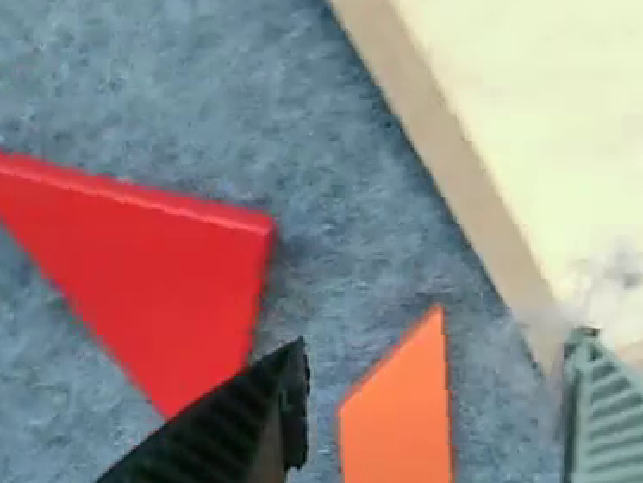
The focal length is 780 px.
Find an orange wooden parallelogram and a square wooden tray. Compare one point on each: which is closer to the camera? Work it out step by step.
Orange wooden parallelogram: pixel (397, 449), depth ~ 17.8 cm
Square wooden tray: pixel (447, 137), depth ~ 15.5 cm
Compare the depths: 15.5 < 17.8
Closer: square wooden tray
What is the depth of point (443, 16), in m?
0.15
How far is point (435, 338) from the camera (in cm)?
17.0
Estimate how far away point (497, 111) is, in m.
0.16
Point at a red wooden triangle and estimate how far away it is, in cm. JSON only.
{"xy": [130, 254], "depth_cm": 16.6}
